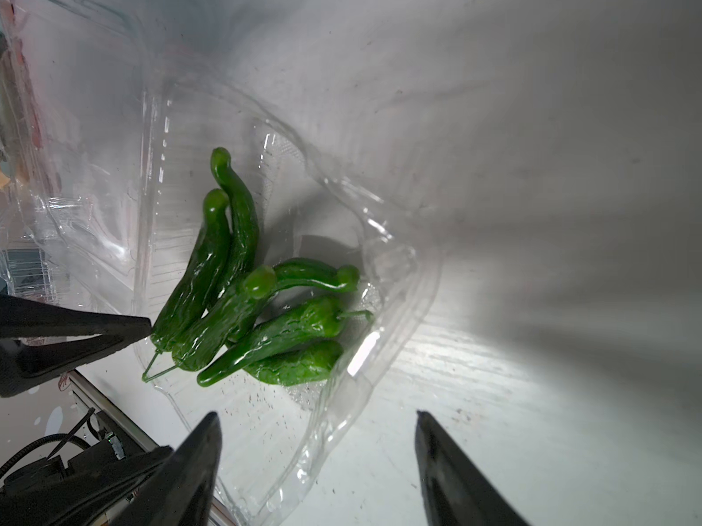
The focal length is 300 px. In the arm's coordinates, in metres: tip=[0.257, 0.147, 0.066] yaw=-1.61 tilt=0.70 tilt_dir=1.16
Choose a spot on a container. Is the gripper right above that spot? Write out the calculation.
Container: at (109, 119)
Going straight down, the gripper lands at: (396, 351)
Error right in the image ≈ -0.278 m
Error up in the image ≈ 0.122 m
Image right, in the arm's axes = (cos(yaw), sin(yaw)) = (cos(-1.61), sin(-1.61)) = (-0.039, -0.999)
Image up, in the arm's axes = (-sin(yaw), cos(yaw)) = (0.999, -0.039)
Move = error right × image right + error up × image up = -0.278 × (-0.039, -0.999) + 0.122 × (0.999, -0.039) = (0.133, 0.273) m
Goal = tip + move = (0.257, 0.147) + (0.133, 0.273) = (0.390, 0.420) m
Distance to move = √(0.133² + 0.273²) = 0.304 m
Lined up (within 0.02 m)? 0.304 ≥ 0.02, so no
